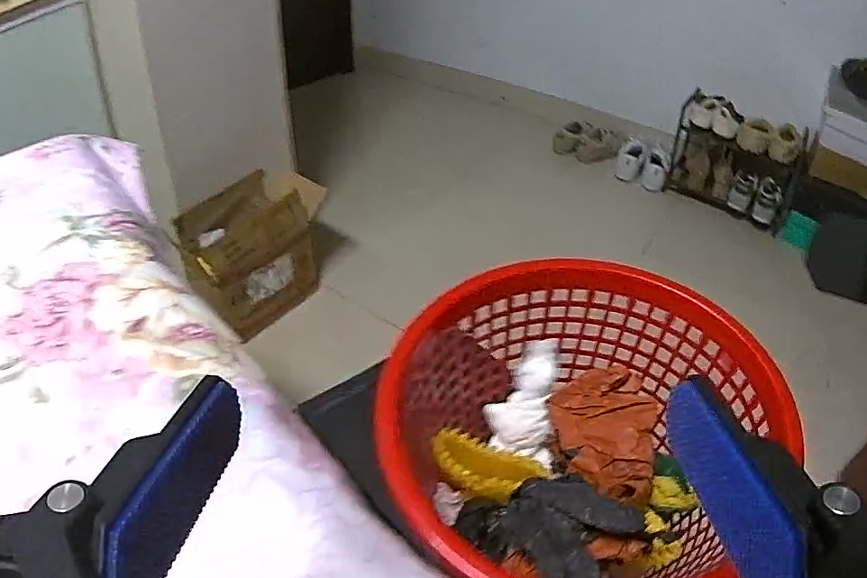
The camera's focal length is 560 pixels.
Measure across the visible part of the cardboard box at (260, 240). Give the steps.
Physical span ≈ 30.0 cm
Edge pixels: (225, 189), (301, 301)
Apparent span = √((301 − 225)² + (301 − 189)²) = 135 px
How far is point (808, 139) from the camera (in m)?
1.506
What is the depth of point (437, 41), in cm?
222.7
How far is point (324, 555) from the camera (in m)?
0.160
